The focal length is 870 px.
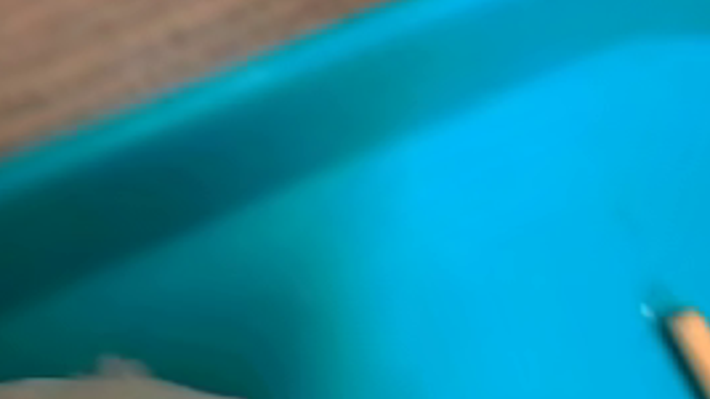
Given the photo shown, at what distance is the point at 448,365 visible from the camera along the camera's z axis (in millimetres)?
116

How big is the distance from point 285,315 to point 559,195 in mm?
42

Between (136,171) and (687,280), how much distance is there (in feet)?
0.255

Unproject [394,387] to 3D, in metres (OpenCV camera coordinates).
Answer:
(0.005, 0.025, 0.114)

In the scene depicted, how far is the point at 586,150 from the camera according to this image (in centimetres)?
12.6

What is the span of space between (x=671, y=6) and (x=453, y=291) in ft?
0.166

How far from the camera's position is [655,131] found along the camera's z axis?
12.9 cm

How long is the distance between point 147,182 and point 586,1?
0.210ft

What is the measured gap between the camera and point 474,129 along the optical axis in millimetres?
122

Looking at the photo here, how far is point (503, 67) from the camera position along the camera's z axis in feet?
0.402

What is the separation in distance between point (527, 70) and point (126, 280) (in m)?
0.062

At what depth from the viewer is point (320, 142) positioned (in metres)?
0.113

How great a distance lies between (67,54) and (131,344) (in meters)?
0.040

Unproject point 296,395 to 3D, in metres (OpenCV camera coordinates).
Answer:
(-0.008, 0.025, 0.111)

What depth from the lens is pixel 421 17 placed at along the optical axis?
109 millimetres

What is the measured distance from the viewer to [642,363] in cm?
12.3

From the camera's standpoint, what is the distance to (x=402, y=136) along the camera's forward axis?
0.391 feet

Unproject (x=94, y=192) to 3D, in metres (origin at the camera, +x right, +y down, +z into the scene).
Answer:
(-0.031, -0.001, 0.098)
